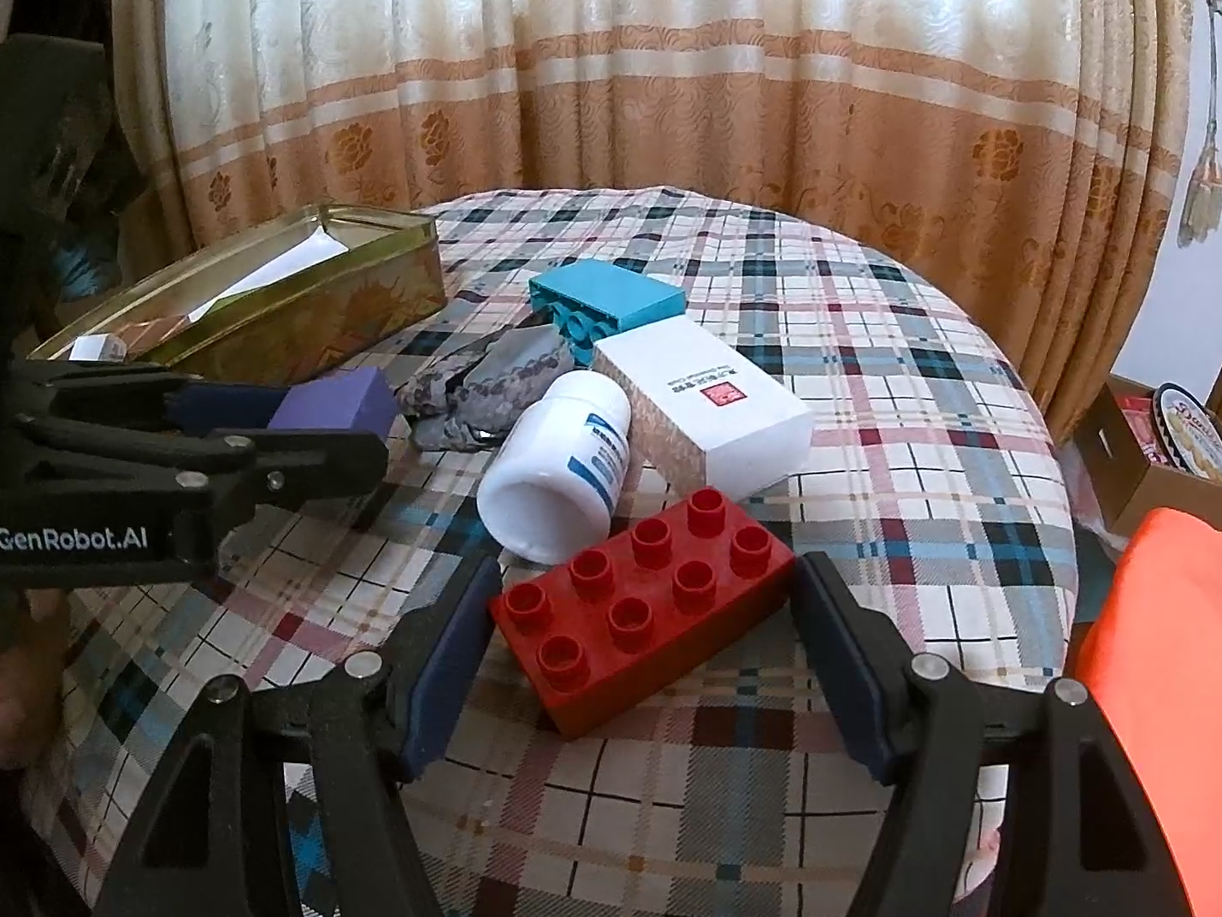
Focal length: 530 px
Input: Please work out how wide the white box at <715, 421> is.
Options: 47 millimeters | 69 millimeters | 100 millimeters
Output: 47 millimeters
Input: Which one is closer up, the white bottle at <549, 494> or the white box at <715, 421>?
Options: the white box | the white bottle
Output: the white bottle
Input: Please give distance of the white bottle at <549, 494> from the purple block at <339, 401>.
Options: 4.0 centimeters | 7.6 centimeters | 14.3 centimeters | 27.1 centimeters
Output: 7.6 centimeters
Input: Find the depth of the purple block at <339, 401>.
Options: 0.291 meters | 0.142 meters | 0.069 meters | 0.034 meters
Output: 0.142 meters
